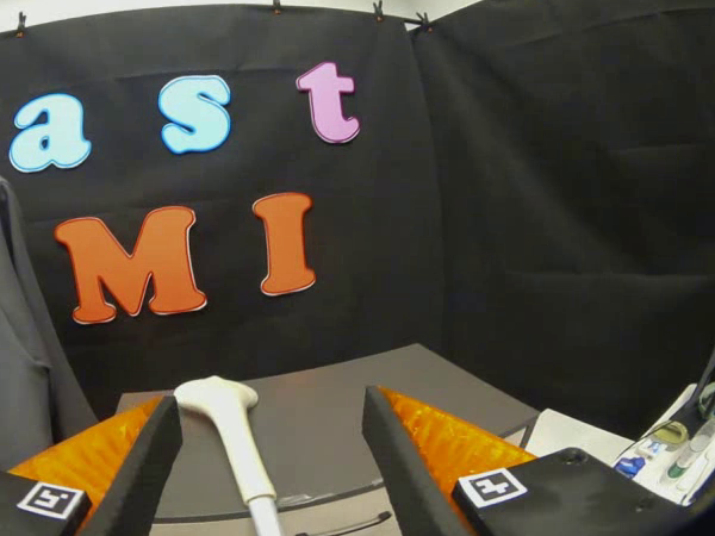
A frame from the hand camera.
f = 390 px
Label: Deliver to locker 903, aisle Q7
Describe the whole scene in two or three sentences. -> A gripper with orange pads reaches towards an object with a white, T-shaped end in front of a black cloth backdrop. Colourful letters are fixed to the cloth, with blue and pink ones above two orange ones. Grey fabric hangs at the left, and a few small items sit on a white surface at the right.
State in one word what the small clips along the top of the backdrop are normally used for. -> Fastening
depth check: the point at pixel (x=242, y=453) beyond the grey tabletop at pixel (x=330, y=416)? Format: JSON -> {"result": false}
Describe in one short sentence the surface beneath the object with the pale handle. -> It is a flat, plain grey top.
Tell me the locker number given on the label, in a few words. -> Locker 903
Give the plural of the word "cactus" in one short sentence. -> The plural of "cactus" is "cacti" or "cactuses".
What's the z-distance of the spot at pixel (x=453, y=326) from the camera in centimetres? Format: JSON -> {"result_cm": 141.7}
